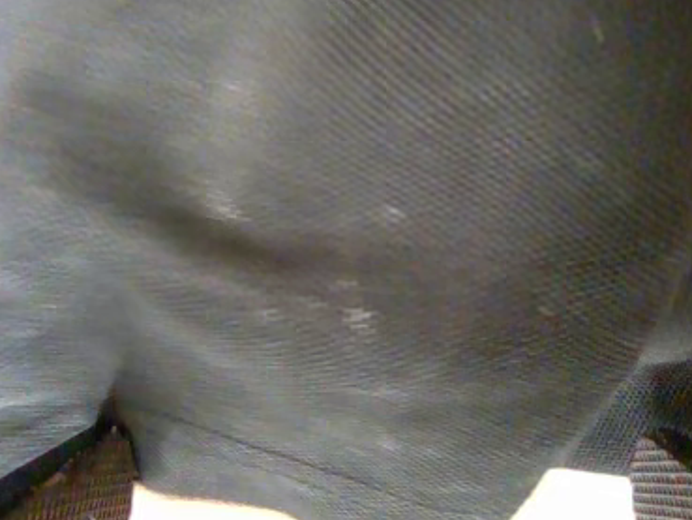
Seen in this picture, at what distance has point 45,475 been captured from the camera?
3.01 inches

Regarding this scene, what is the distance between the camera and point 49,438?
0.13 metres

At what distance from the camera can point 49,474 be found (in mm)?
77

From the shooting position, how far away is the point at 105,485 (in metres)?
0.09

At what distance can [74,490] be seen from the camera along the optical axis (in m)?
0.08

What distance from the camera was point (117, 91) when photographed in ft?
0.31

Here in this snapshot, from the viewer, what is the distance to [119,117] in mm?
96
